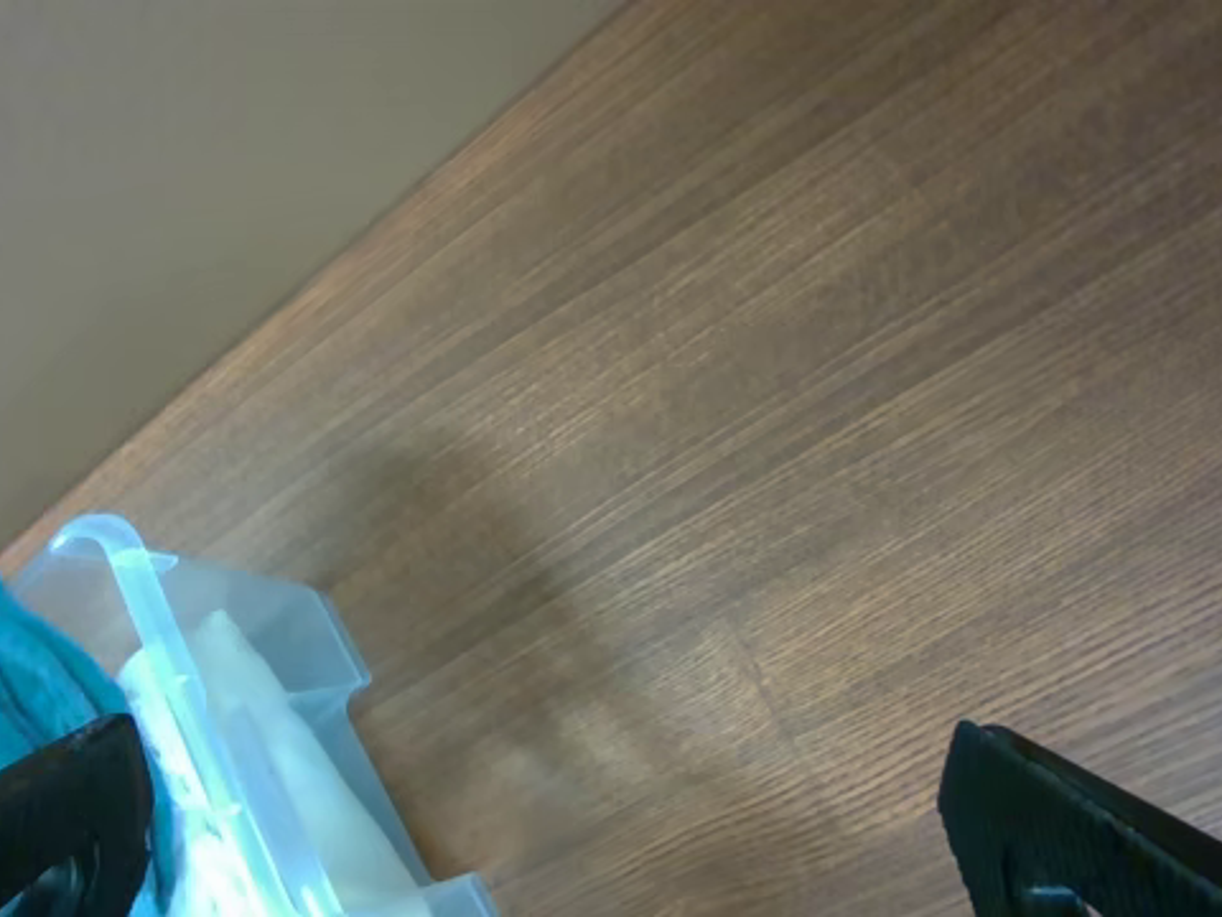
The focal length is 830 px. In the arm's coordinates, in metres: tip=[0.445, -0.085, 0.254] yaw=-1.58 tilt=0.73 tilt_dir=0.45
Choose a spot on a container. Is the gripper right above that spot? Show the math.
Container: pixel (133, 597)
Where the gripper would land: (808, 671)
Offset right in the image ≈ -0.227 m
Offset up in the image ≈ 0.026 m
Image right, in the arm's axes = (cos(yaw), sin(yaw)) = (cos(-1.58), sin(-1.58)) = (-0.009, -1.000)
Image up, in the arm's axes = (-sin(yaw), cos(yaw)) = (1.000, -0.009)
Move = offset right × image right + offset up × image up = -0.227 × (-0.009, -1.000) + 0.026 × (1.000, -0.009) = (0.028, 0.227) m
Target = tip + move = (0.445, -0.085) + (0.028, 0.227) = (0.473, 0.142) m
Distance to move = √(0.028² + 0.227²) = 0.229 m
Lined up (within 0.02 m)? 0.229 ≥ 0.02, so no
